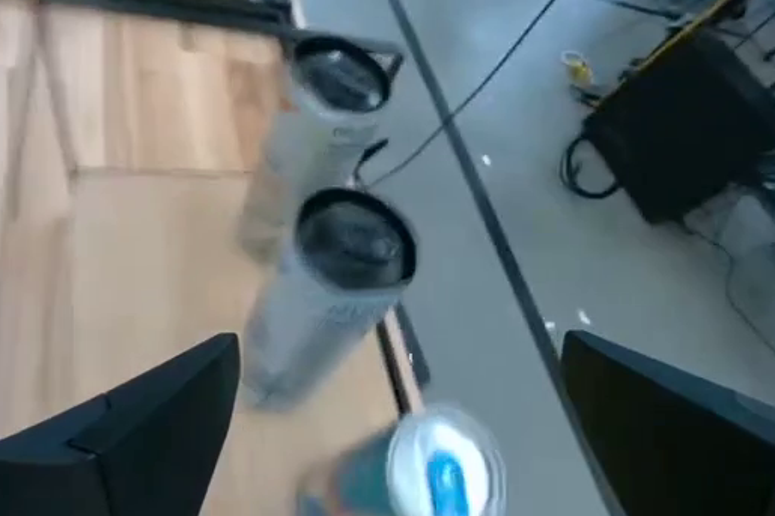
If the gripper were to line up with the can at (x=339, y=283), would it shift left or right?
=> left
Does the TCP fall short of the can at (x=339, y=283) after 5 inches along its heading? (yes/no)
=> no
